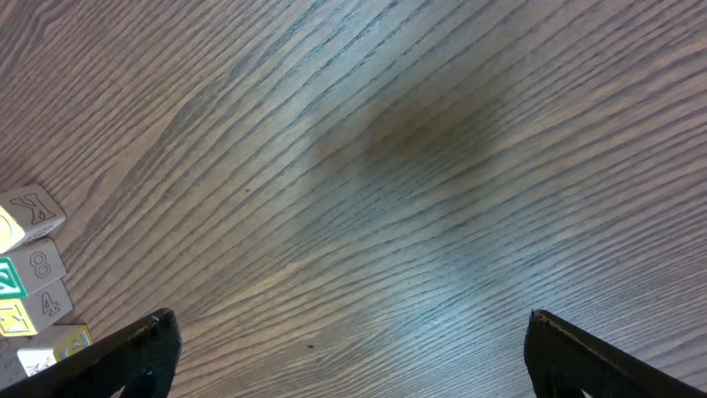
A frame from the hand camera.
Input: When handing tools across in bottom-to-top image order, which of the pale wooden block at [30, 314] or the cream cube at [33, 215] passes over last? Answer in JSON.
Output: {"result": "the cream cube"}
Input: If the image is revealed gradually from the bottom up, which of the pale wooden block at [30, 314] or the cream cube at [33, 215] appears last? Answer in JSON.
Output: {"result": "the cream cube"}
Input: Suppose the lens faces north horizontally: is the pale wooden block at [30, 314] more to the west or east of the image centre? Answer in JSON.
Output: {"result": "west"}
